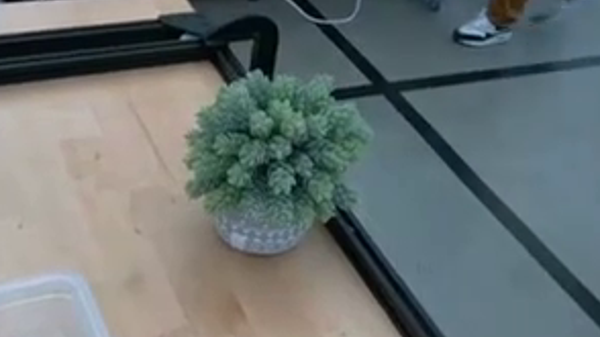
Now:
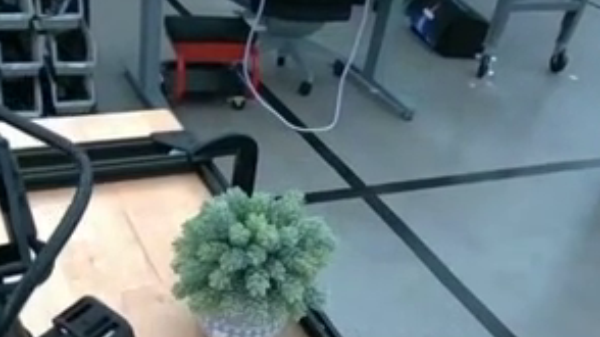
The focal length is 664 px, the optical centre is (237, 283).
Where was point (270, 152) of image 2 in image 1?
[289, 40]
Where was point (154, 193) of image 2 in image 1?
[164, 83]
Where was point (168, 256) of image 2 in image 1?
[180, 152]
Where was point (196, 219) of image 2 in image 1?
[213, 107]
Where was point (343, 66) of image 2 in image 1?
out of view
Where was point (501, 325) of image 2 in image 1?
[526, 230]
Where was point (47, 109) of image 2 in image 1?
out of view
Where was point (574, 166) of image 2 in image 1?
out of view
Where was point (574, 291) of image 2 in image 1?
out of view
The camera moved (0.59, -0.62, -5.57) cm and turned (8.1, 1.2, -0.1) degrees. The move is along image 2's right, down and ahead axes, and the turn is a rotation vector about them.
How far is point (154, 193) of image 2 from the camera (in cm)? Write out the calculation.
Same point in image 1: (164, 83)
Lens distortion: small
With the camera's turn undone = (164, 83) rotated by (-8.1, -1.2, 0.1) degrees = (153, 181)
Parallax in y = 181 - 193 = -12 px
Pixels from centre = 181 - 283 = -102 px
Depth = (focal length · move down - pixels from centre · move ahead) / parallax = (664 · (-0.62) - (-102) · (-5.57)) / (-12) = (-411.68 - 568.14) / (-12) = -979.82 / (-12) = 81.7 cm
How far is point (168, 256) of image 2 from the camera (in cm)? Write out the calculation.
Same point in image 1: (180, 152)
Lens distortion: small
With the camera's turn undone = (180, 152) rotated by (-8.1, -1.2, 0.1) degrees = (167, 247)
Parallax in y = 247 - 256 = -9 px, too small to triangulate
Depth by eye ≈ 73.3 cm
